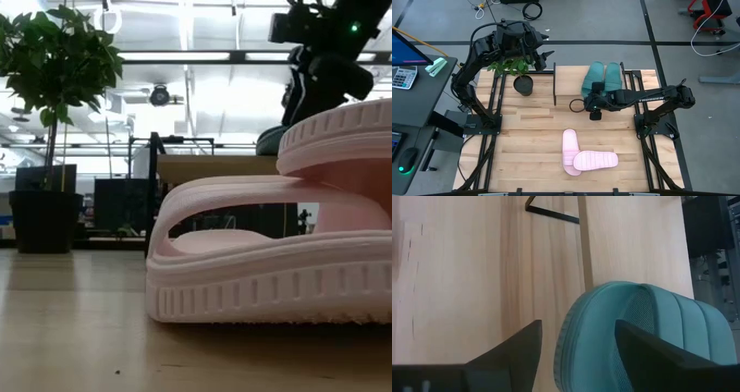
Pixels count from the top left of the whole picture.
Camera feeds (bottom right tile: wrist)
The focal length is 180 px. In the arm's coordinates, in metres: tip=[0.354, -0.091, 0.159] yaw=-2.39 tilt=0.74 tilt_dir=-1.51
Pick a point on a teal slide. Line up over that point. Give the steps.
Teal slide: at (667, 317)
Spot straight below the gripper: (581, 324)
Error right in the picture ≈ 0.056 m
Error up in the picture ≈ 0.006 m
Picture right, in the arm's axes = (cos(yaw), sin(yaw)) = (cos(-2.39), sin(-2.39)) = (-0.731, -0.683)
Picture up, in the arm's axes = (-sin(yaw), cos(yaw)) = (0.683, -0.731)
Move = error right × picture right + error up × picture up = 0.056 × (-0.731, -0.683) + 0.006 × (0.683, -0.731) = (-0.037, -0.043) m
Goal = tip + move = (0.354, -0.091) + (-0.037, -0.043) = (0.317, -0.134) m
Distance to move = √((-0.037)² + (-0.043)²) = 0.057 m
Lined up already (within 0.02 m)? 0.057 ≥ 0.02, so no
